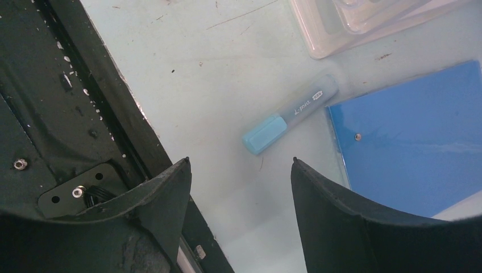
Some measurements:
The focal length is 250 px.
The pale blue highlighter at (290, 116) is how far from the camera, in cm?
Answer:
about 24.9 cm
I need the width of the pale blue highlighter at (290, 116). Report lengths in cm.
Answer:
about 2.3 cm
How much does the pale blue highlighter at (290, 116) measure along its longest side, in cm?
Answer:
about 12.0 cm
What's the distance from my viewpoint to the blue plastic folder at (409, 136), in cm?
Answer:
about 27.6 cm
